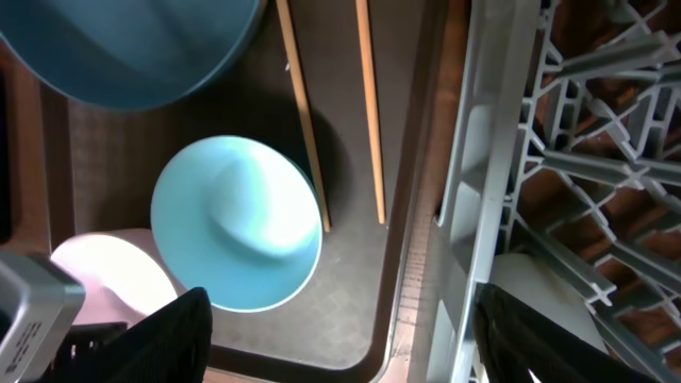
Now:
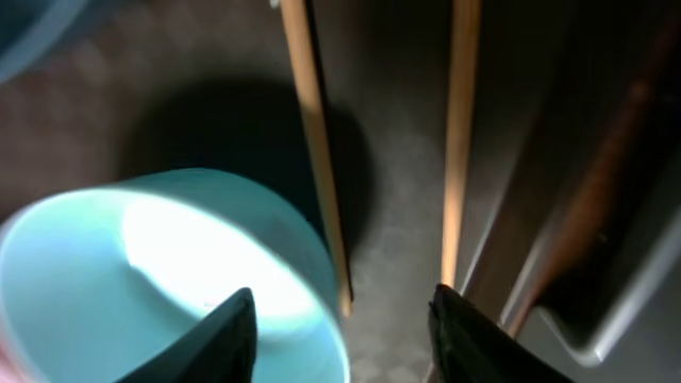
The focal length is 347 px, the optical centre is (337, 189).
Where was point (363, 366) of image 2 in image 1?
[340, 270]
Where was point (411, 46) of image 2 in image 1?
[346, 81]
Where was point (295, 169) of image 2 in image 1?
[297, 144]
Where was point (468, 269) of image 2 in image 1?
[390, 196]
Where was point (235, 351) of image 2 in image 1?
on the gripper
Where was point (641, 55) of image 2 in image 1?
[440, 78]
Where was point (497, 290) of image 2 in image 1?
[406, 203]
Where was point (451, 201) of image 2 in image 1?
[374, 152]
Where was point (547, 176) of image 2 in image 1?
[416, 135]
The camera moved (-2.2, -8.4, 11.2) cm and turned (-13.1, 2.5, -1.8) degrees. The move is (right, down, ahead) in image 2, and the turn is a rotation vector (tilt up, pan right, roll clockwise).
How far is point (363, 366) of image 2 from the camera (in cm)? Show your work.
Match in image 1: (340, 270)
Lens distortion: small
With the camera's turn undone = (340, 270) rotated by (13.1, -2.5, 1.8) degrees = (324, 189)
Shift in y = 189 - 366 = -177 px
Pixels from centre = 189 - 189 = 0 px
Depth = (focal length · move down - pixels from centre · move ahead) / shift = (347 · (-8.4) - 0 · 11.2) / (-177) = (-2914.8 - 0) / (-177) = -2914.8 / (-177) = 16.5 cm
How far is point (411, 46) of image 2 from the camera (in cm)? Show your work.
Match in image 1: (346, 81)
Lens distortion: small
With the camera's turn undone = (346, 81) rotated by (13.1, -2.5, 1.8) degrees = (336, -14)
Shift in x = 336 - 411 = -75 px
Pixels from centre = 336 - 337 = -1 px
Depth = (focal length · move right - pixels from centre · move ahead) / shift = (347 · (-2.2) - (-1) · 11.2) / (-75) = (-763.4 - (-11.2)) / (-75) = -752.2 / (-75) = 10.0 cm
